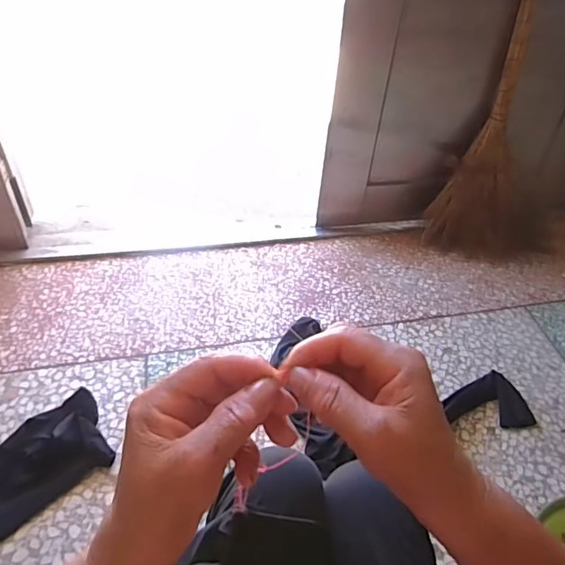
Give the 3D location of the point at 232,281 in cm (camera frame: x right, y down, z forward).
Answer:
(-13.2, -0.6, 136.5)

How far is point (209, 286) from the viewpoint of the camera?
1.343m

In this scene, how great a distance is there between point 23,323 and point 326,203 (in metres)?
0.851

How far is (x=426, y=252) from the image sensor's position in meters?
1.493

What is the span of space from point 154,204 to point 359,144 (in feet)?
2.194

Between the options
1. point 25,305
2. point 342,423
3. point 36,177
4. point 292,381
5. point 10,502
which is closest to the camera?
point 342,423

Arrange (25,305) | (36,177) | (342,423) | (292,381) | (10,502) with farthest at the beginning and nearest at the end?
(36,177) > (25,305) > (10,502) > (292,381) > (342,423)

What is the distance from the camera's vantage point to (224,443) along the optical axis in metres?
0.259

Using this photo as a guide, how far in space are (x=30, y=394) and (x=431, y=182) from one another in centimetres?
121.0

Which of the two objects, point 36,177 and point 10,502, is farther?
point 36,177

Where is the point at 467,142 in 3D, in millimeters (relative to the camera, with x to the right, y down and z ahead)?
(540, -408, 1371)

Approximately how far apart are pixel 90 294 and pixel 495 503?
3.958ft

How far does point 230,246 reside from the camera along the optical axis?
149.0 centimetres

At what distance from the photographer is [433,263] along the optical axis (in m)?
1.459

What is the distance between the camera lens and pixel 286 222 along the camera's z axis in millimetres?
1566

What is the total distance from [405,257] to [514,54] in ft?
2.052

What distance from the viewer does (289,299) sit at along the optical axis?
4.337 feet

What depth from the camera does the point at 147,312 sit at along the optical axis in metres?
1.279

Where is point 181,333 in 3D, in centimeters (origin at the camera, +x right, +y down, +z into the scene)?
(-24.0, 11.9, 122.8)

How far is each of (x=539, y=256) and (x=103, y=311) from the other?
1.287 meters

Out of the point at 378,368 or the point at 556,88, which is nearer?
the point at 378,368

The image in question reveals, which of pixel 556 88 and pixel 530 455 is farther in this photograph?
pixel 556 88

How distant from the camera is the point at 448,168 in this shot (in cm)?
145.9
